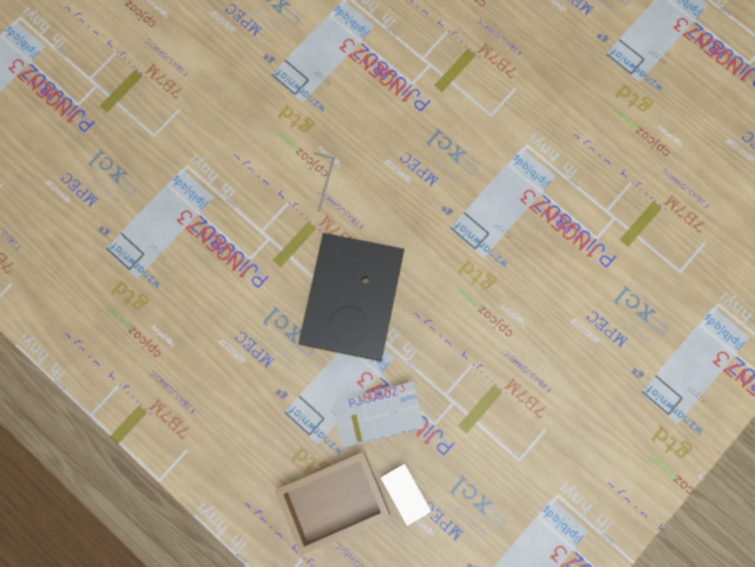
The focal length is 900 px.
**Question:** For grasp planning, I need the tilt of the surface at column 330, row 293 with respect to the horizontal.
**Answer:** 0 degrees.

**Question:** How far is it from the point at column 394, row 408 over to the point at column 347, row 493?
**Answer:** 11.8 centimeters.

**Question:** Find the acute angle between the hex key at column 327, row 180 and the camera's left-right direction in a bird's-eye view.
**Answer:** 75 degrees.

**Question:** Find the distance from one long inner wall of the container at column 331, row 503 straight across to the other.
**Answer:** 6.3 centimeters.

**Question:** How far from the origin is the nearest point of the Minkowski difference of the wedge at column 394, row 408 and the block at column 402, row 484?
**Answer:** 3.6 centimeters.

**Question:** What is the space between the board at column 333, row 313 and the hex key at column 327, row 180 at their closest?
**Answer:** 3.1 centimeters.

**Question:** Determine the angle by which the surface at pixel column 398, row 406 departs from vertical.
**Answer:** 62 degrees.

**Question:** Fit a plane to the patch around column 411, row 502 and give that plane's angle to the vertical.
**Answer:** 90 degrees.

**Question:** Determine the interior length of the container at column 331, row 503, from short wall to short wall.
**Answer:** 9.5 centimeters.

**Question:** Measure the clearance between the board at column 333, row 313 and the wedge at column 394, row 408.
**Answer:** 3.4 centimeters.

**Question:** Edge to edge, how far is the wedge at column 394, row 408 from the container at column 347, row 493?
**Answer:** 1.0 centimeters.

